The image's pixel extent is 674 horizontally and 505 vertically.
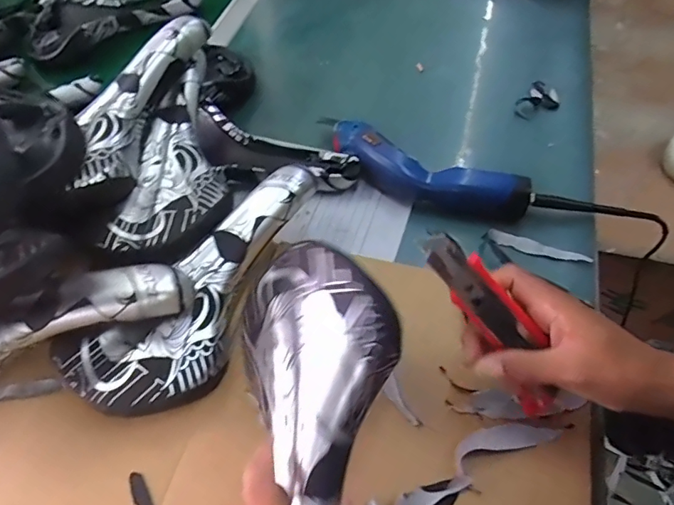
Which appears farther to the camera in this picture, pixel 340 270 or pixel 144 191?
pixel 144 191

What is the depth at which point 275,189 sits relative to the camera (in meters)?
0.439

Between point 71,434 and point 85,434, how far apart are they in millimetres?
10

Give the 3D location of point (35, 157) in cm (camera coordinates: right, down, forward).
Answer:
(-24.7, -7.8, 40.1)

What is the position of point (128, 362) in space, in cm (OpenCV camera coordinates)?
(-15.9, 8.4, 37.3)

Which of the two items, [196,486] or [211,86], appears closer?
[196,486]

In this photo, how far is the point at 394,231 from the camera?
49.4 cm

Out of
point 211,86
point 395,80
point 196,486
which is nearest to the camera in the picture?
point 196,486

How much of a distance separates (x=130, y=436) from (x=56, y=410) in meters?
0.067

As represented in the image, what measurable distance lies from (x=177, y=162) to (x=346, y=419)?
0.298 m

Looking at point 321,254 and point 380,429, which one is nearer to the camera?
point 321,254

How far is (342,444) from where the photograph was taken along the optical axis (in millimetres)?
281

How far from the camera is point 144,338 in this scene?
1.270 ft

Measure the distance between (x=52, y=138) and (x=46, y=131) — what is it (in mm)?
16

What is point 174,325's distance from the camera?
389mm

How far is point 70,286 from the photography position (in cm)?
38.2

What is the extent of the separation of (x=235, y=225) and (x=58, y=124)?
0.178 metres

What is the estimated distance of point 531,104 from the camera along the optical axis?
1.959ft

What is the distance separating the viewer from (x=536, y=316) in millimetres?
310

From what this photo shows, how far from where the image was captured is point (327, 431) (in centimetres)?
27.9

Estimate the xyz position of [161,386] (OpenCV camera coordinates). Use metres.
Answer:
(-0.131, 0.100, 0.365)

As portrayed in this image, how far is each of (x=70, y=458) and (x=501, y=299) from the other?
13.35 inches

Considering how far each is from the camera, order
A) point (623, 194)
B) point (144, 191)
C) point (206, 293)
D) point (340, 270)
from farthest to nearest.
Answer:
point (623, 194), point (144, 191), point (206, 293), point (340, 270)
